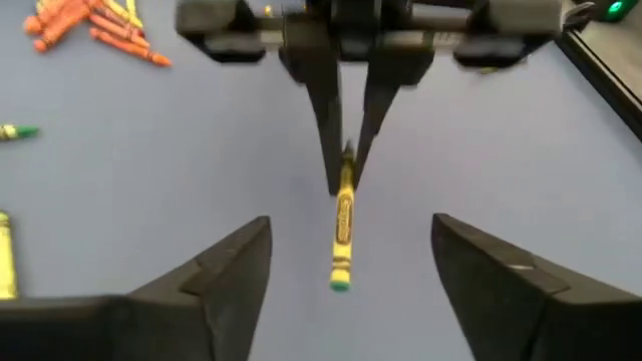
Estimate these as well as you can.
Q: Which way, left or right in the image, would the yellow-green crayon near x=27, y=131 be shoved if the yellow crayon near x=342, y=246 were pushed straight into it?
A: Left
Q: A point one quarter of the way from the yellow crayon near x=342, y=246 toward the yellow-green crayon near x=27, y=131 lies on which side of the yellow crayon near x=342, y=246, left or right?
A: Left
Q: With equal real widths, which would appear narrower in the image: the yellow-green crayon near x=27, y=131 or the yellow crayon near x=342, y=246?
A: The yellow-green crayon
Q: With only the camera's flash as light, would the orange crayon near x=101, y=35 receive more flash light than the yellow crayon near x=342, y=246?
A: No
